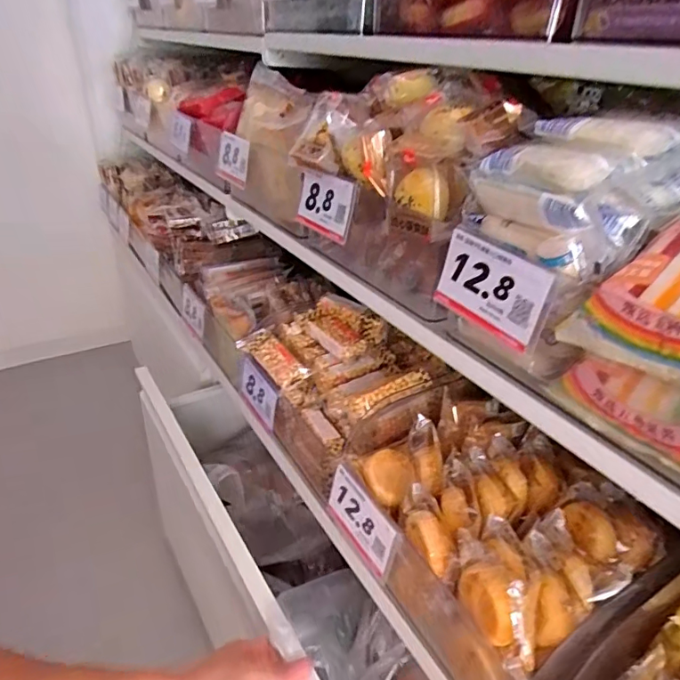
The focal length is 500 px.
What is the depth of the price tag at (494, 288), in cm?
37.2
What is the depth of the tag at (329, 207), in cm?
53.6
